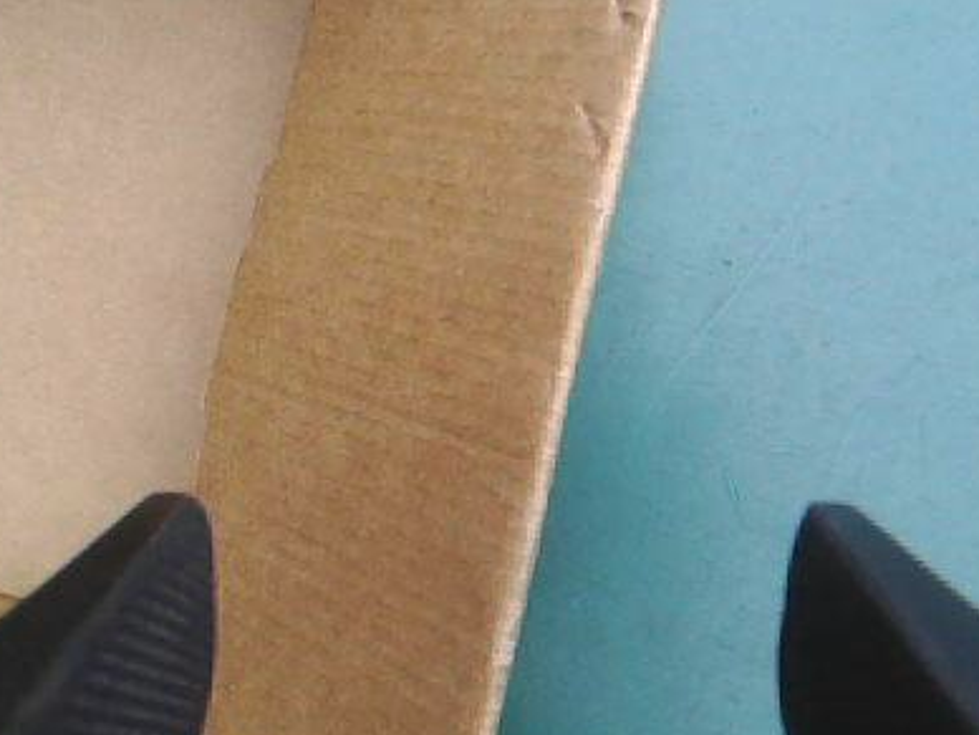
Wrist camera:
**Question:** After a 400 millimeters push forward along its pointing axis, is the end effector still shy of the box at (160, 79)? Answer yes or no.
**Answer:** No

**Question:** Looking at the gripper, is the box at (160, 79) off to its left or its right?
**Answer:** left

